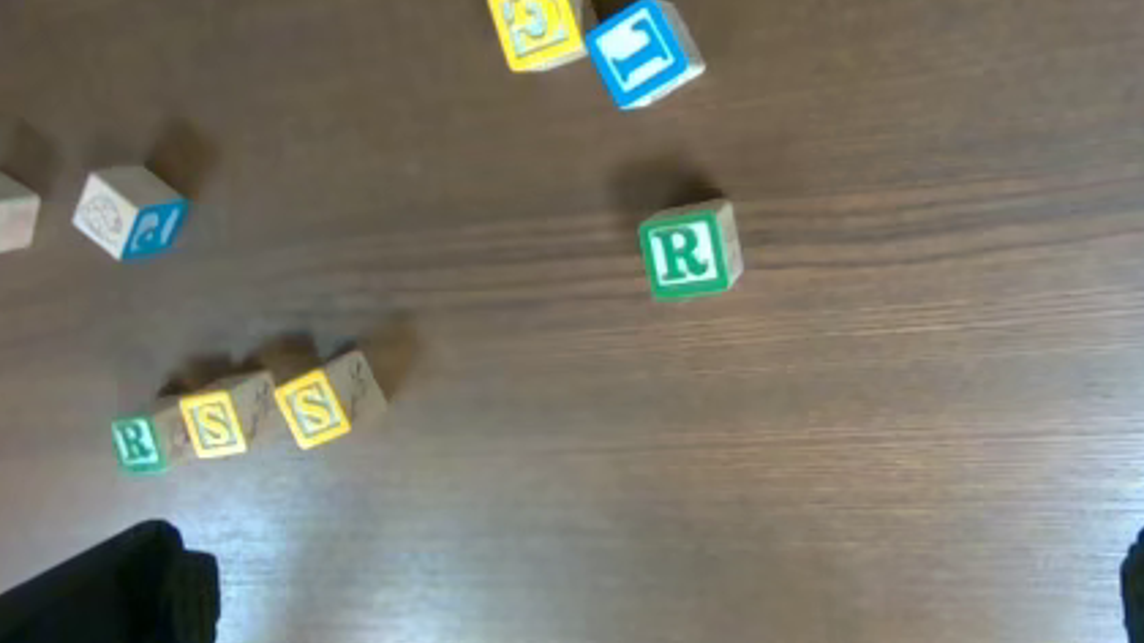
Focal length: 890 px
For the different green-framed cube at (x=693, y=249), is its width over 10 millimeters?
Yep

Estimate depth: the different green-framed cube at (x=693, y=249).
The different green-framed cube at (x=693, y=249) sits about 32.9 centimeters away.

